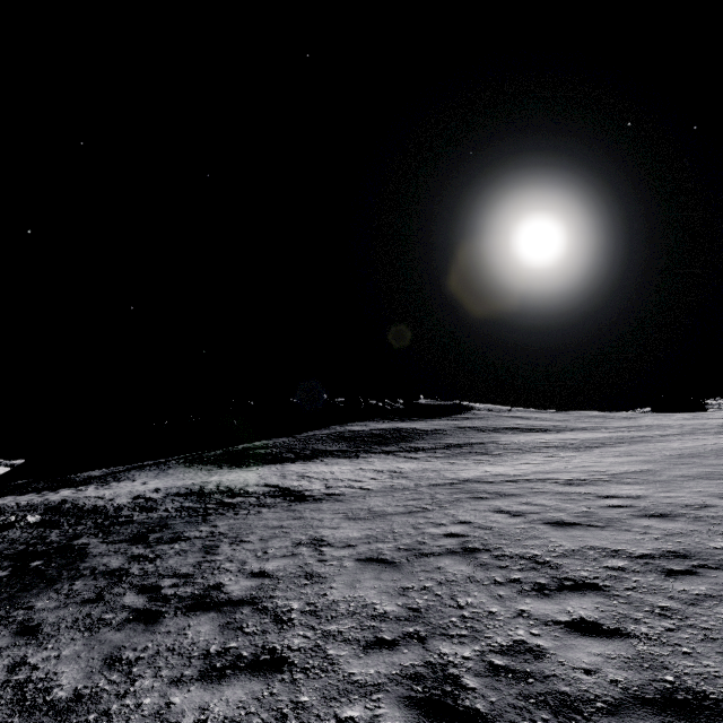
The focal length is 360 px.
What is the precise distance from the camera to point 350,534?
916 centimetres

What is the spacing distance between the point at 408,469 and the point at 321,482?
5769 millimetres

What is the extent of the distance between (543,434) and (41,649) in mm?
42673

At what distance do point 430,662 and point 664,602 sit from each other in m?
2.86

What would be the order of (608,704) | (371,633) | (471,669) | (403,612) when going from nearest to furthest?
(608,704), (471,669), (371,633), (403,612)

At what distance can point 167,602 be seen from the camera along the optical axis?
6727 millimetres

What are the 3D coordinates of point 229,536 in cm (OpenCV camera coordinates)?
(-408, 542, 1122)

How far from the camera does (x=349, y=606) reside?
209 inches

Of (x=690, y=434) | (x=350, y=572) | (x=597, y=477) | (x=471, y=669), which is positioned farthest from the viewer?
(x=690, y=434)

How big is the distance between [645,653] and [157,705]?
497cm

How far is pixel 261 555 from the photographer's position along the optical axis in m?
8.64

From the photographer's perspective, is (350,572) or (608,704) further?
(350,572)

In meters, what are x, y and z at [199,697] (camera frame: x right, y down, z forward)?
(-1.73, 3.59, 3.86)

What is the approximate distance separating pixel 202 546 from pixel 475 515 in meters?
7.79

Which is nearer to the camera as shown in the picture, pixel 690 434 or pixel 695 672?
pixel 695 672

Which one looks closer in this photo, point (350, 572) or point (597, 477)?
point (350, 572)

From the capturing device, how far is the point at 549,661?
3.52 meters

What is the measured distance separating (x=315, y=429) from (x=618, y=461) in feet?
159

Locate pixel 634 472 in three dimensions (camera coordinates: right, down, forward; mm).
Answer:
(9669, 3944, 12812)

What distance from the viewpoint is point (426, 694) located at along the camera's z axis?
3.35 metres

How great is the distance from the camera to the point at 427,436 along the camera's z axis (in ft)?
143

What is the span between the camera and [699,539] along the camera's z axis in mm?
5852

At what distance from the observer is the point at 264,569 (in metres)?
7.53
